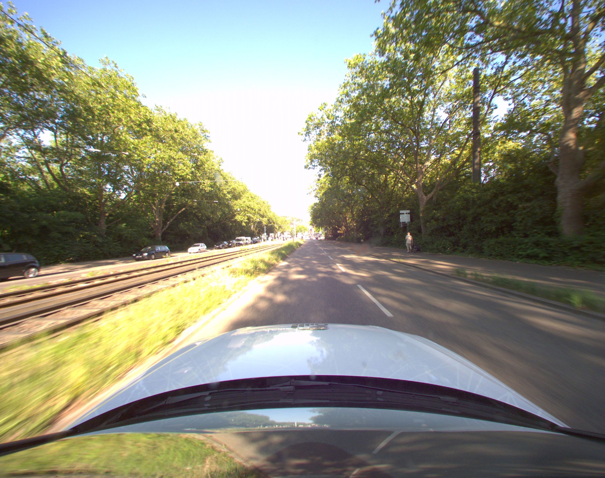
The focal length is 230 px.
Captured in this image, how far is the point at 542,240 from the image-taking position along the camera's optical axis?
931 centimetres

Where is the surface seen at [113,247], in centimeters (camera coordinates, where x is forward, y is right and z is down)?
(2510, -2143, 113)

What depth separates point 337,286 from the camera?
6.96 m

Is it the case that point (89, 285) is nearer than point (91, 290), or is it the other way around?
point (91, 290)

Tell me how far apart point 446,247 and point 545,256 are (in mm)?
6976

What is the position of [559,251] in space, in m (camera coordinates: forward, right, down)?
(8.67, 9.69, 0.52)

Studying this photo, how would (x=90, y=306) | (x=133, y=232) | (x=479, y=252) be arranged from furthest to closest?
(x=133, y=232), (x=479, y=252), (x=90, y=306)

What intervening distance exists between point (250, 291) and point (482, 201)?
1309 cm

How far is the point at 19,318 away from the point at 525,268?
14.4 m

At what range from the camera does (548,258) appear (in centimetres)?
929

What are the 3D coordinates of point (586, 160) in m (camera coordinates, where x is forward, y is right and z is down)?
(9.87, 12.19, -3.30)

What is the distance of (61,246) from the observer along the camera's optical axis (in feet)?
64.7

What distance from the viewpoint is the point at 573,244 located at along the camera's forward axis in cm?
837

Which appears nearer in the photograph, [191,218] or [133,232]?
[133,232]

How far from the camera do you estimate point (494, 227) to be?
37.4 ft

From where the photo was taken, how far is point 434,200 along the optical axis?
19864mm

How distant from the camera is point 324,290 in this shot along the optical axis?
21.1 feet

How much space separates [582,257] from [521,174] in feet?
15.6

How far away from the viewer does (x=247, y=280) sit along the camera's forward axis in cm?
761

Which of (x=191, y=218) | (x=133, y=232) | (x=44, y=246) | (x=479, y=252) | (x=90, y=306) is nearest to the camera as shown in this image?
(x=90, y=306)

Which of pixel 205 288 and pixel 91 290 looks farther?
pixel 91 290

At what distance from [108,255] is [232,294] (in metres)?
27.0

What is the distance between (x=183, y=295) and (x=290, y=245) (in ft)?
77.4
